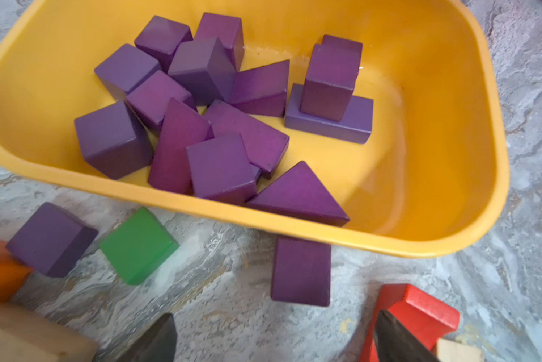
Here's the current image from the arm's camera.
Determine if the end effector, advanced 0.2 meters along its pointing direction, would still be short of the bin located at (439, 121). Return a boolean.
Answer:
false
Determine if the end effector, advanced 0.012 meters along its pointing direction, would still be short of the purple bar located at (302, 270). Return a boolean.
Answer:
true
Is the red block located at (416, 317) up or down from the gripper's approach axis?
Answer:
down
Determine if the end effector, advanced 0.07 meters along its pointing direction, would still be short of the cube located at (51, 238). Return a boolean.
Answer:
false
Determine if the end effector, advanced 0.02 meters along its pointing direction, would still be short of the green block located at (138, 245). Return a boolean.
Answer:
true
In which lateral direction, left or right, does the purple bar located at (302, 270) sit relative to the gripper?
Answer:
right
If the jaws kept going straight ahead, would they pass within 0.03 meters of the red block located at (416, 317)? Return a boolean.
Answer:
false
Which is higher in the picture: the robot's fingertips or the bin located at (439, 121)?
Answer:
the bin located at (439, 121)
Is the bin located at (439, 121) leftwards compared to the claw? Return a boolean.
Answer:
false
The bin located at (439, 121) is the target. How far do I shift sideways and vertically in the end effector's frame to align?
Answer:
0.101 meters to the right, then 0.052 meters up
